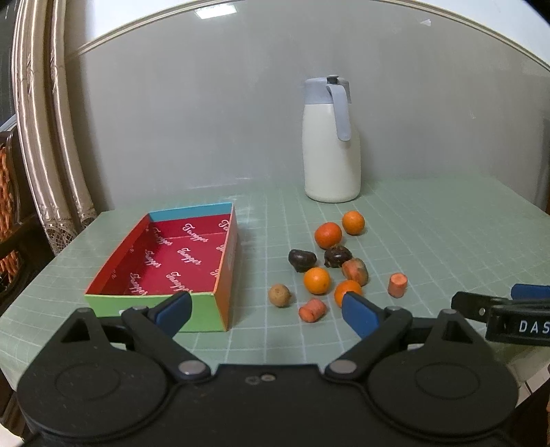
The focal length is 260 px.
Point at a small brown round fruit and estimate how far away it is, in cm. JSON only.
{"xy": [279, 294], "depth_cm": 27.2}
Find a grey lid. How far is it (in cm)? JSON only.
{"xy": [316, 92], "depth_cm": 43.7}
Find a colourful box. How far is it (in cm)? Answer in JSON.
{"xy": [180, 249], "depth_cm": 41.1}
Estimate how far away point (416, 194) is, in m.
0.531
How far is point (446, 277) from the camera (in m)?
0.277
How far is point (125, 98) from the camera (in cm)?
54.9
